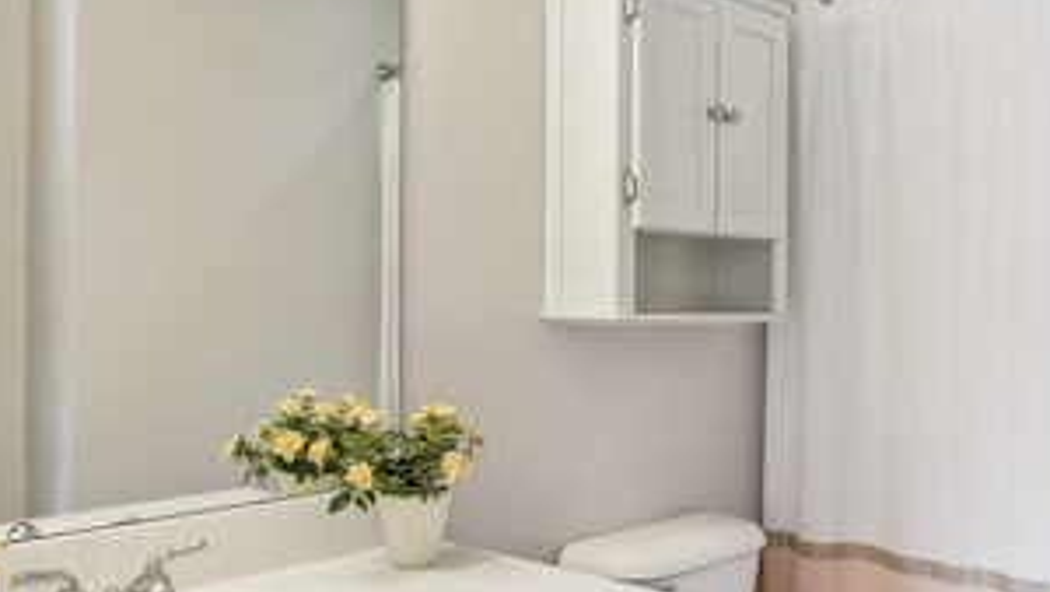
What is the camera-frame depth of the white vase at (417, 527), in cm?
151.9
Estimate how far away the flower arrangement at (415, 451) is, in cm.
149.4
